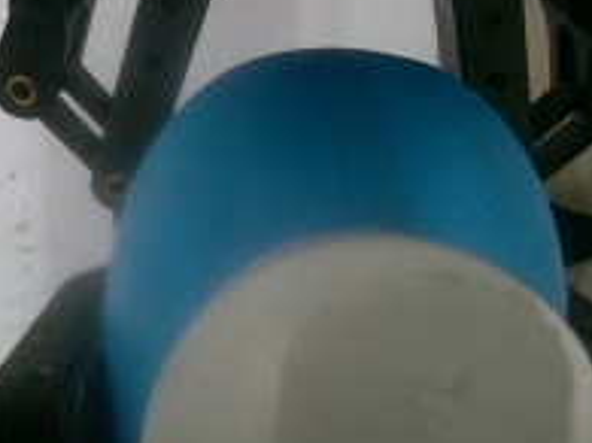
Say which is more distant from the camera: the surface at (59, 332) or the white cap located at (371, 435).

the surface at (59, 332)

